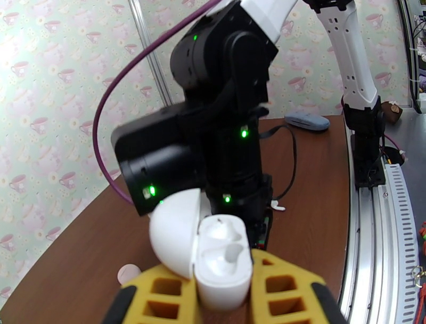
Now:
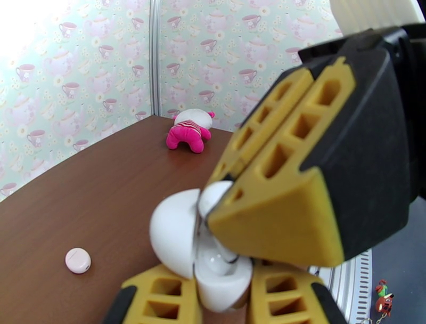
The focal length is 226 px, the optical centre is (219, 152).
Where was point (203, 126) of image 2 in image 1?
hidden
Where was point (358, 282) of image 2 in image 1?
[401, 230]
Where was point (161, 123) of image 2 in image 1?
hidden
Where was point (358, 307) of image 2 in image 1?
[406, 256]
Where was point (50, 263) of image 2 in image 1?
[105, 285]
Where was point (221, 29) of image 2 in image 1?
hidden
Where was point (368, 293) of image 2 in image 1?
[413, 239]
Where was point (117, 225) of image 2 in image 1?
hidden
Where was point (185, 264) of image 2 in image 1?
moved
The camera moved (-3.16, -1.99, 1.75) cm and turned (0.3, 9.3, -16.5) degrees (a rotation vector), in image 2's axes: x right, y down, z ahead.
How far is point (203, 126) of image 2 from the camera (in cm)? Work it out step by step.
In image 1: hidden, so can't triangulate
Depth ≈ 70.2 cm
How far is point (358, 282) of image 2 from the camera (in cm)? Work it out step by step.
In image 1: (401, 230)
Lens distortion: too large to triangulate
Depth ≈ 26.7 cm
